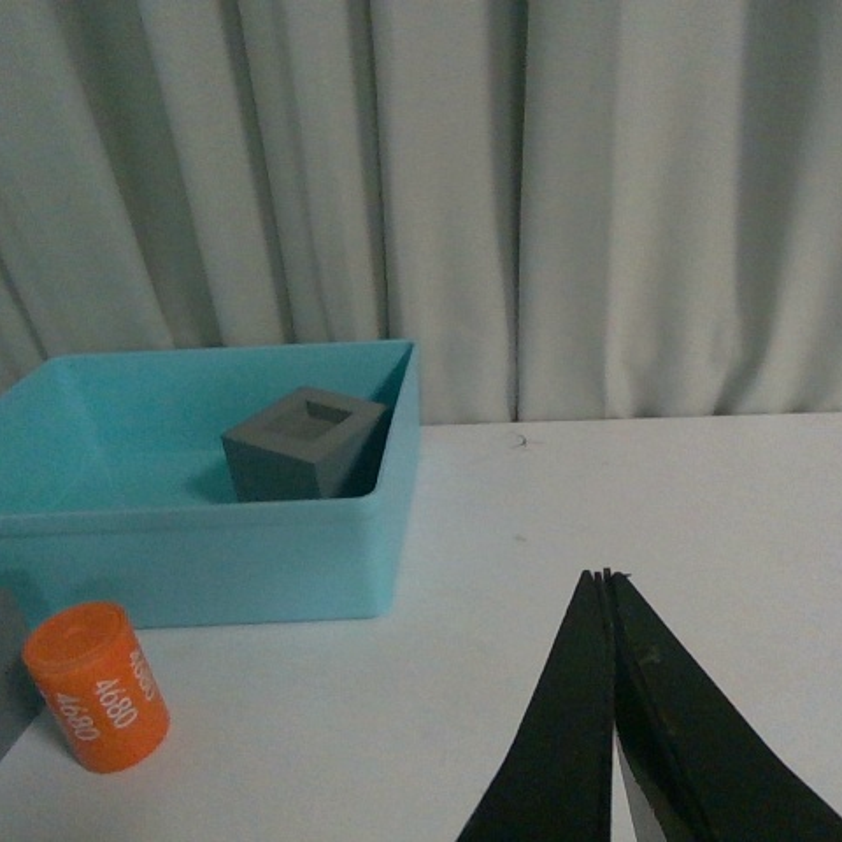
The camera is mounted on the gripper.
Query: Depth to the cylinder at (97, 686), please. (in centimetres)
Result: 34.0 centimetres.
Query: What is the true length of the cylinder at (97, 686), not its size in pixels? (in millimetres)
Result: 92 millimetres.
